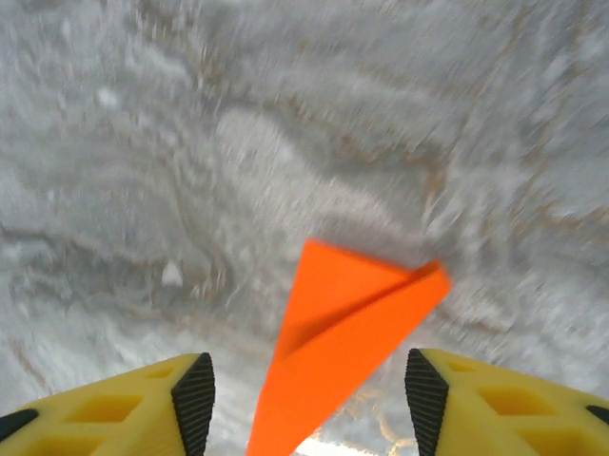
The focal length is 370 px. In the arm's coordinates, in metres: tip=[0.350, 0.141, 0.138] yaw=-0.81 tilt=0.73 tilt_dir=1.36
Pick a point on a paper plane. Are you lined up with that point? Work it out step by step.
Paper plane: at (347, 328)
Spot straight below the gripper: (404, 322)
Error right in the picture ≈ -0.029 m
Error up in the picture ≈ -0.003 m
Picture right, in the arm's axes = (cos(yaw), sin(yaw)) = (cos(-0.81), sin(-0.81)) = (0.689, -0.724)
Picture up, in the arm's axes = (-sin(yaw), cos(yaw)) = (0.724, 0.689)
Move = error right · picture right + error up · picture up = -0.029 · (0.689, -0.724) + (-0.003) · (0.724, 0.689) = (-0.022, 0.019) m
New position = tip + move = (0.350, 0.141) + (-0.022, 0.019) = (0.328, 0.160) m
Distance to move = √((-0.022)² + 0.019²) = 0.029 m
Lined up (within 0.02 m)? 0.029 ≥ 0.02, so no
